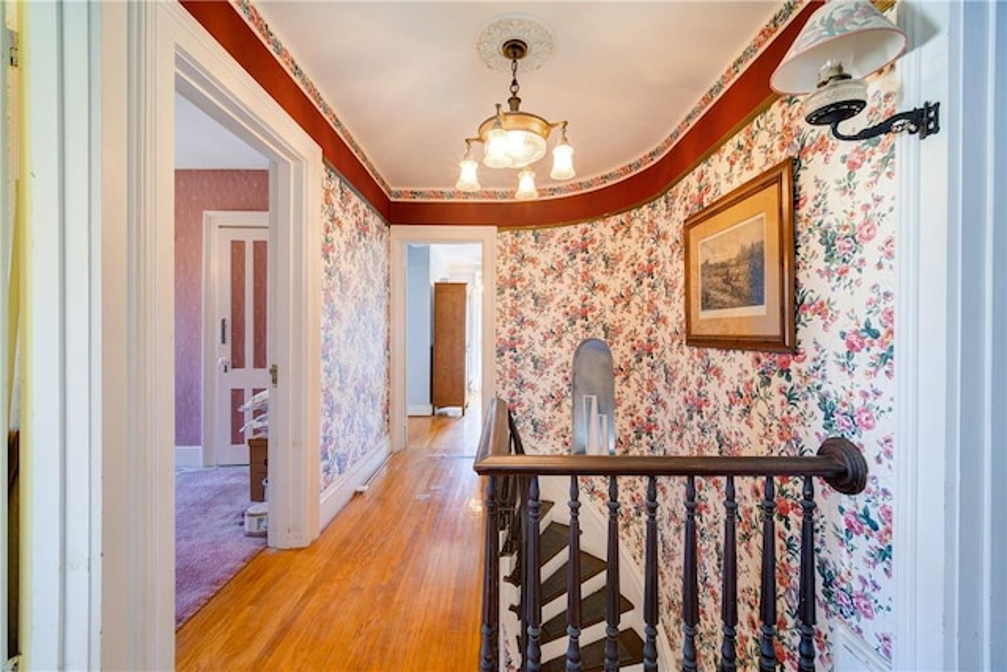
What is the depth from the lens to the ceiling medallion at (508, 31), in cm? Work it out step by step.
Edges: (476, 43), (554, 43)
True size parallel to the image plane ≈ 32.6 cm
Size in the image = 554 − 476 = 78 px
Focal length ≈ 410 px
Distance = focal length × true size ÷ size in the image = 410 × 32.6 ÷ 78 = 171.4 cm
